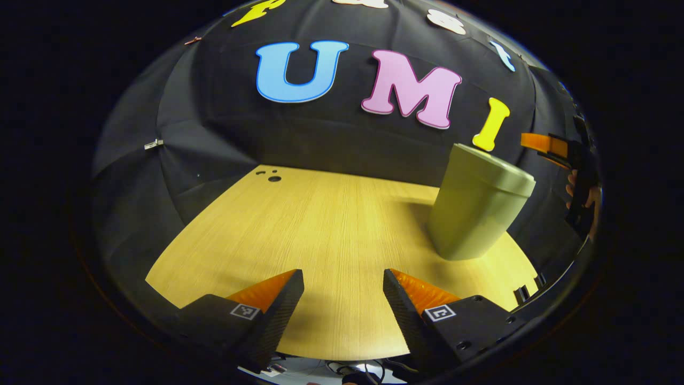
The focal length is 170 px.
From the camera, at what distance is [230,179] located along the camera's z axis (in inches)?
26.65

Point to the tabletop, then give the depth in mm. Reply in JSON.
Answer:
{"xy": [321, 224], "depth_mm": 461}

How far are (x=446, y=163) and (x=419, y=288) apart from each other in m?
0.686

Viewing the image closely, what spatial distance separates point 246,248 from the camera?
0.340m

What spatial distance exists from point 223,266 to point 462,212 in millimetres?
537

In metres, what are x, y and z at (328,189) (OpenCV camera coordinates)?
(-0.055, -0.041, 0.646)

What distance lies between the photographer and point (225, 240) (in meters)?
0.344

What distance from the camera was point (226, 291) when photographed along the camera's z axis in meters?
0.228

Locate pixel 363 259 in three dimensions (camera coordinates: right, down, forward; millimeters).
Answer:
(48, 159, 368)

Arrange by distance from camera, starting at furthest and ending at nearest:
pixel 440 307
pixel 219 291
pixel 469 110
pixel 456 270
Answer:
pixel 469 110 → pixel 456 270 → pixel 219 291 → pixel 440 307

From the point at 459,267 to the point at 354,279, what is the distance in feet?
0.945

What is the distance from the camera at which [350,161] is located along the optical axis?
69.2cm

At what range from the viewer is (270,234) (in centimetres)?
39.8

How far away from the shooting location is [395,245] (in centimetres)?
41.8

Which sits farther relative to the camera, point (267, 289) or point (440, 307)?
point (267, 289)

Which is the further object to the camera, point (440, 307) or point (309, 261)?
point (309, 261)

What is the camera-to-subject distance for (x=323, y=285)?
0.963 feet

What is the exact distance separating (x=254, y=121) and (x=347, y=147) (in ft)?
1.309

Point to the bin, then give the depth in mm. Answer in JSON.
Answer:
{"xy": [476, 214], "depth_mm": 263}
